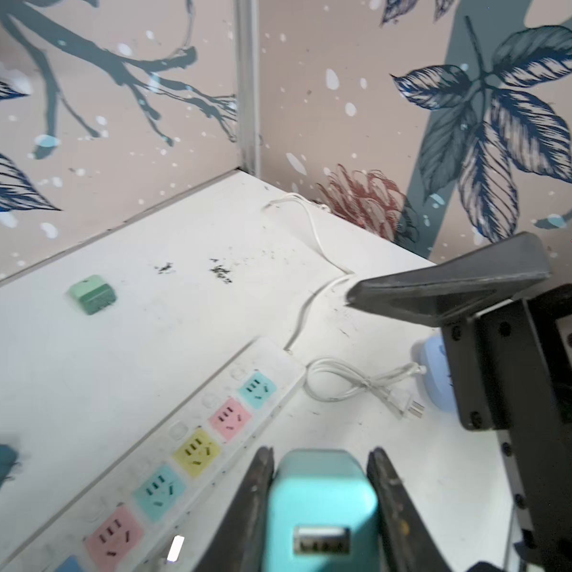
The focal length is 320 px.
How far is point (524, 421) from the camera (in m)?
0.14
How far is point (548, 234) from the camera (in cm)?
54.5
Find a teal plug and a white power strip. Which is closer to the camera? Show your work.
Teal plug: at (322, 501), depth ≈ 7.1 cm
White power strip: at (109, 531), depth ≈ 27.3 cm
Compare the depths: 7.1 < 27.3
Closer: teal plug
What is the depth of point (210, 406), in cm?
35.6
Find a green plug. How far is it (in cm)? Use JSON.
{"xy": [90, 292], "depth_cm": 45.1}
